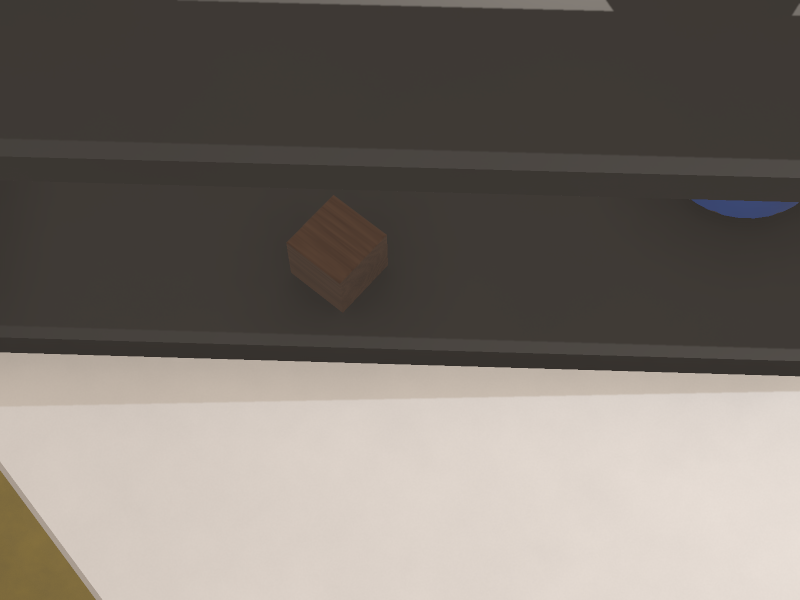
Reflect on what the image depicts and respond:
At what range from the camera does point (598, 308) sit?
64.5cm

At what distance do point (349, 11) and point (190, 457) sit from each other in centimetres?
20.5

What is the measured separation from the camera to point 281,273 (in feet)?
2.14

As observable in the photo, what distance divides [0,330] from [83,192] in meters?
0.07

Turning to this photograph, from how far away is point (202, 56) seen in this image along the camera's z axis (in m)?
0.52

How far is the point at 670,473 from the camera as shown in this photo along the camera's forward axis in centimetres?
63.1

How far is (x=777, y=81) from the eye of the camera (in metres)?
0.52

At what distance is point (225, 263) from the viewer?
655 millimetres

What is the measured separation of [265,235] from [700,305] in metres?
0.18

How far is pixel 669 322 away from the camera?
2.105 ft

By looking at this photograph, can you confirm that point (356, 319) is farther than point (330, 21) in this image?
Yes

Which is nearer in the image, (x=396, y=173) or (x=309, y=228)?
(x=396, y=173)

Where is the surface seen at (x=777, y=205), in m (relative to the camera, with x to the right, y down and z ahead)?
(0.156, -0.039, 0.648)

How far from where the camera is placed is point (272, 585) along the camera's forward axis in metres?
0.61

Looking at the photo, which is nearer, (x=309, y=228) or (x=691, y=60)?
(x=691, y=60)

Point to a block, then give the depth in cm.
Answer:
(337, 253), 62.4 cm

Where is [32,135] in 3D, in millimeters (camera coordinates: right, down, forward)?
(-120, -54, 510)

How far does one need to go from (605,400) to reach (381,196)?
128 mm
